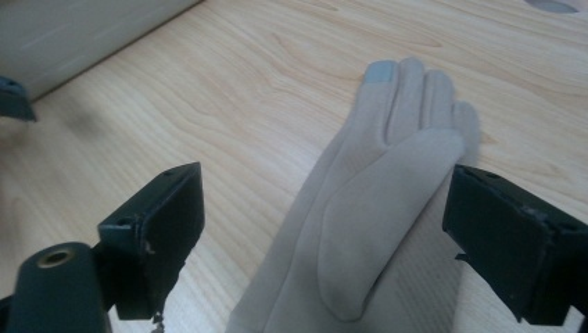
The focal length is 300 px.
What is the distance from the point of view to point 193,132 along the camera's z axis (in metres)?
0.210

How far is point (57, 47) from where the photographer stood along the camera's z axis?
24.3cm

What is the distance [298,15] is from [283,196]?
0.183 meters

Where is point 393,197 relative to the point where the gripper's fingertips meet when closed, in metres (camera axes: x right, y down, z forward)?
(0.039, 0.006, 0.032)

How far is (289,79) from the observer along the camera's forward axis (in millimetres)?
226

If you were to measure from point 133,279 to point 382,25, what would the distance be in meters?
0.255

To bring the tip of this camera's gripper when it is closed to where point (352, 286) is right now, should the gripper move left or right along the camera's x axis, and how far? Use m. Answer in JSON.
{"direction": "right", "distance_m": 0.018}

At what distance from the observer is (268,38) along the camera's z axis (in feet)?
0.850

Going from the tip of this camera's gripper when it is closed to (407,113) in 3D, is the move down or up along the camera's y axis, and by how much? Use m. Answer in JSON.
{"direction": "up", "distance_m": 0.040}

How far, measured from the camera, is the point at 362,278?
0.445ft

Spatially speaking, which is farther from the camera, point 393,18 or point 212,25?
point 212,25

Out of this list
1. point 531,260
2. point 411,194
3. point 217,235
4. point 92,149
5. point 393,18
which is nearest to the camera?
point 531,260

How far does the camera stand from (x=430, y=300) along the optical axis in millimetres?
133

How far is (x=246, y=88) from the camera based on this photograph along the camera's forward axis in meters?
0.227

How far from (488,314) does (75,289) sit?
0.490 feet

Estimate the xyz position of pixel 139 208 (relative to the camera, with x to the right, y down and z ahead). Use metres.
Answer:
(-0.035, 0.009, 0.068)

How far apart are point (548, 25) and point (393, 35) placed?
0.361 ft

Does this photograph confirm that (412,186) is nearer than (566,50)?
Yes

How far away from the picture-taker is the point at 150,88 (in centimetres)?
24.4

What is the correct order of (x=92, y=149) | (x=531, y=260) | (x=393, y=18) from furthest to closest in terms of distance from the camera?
(x=393, y=18), (x=92, y=149), (x=531, y=260)

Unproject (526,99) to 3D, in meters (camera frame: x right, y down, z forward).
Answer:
(0.146, -0.043, 0.187)

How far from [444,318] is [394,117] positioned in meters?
0.104

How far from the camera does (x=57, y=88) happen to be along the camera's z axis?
26.1 centimetres

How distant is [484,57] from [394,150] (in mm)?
122

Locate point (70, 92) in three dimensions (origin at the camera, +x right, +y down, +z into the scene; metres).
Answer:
(-0.191, -0.064, 0.256)

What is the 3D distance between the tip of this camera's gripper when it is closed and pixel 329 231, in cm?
4.7

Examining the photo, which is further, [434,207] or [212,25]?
[212,25]
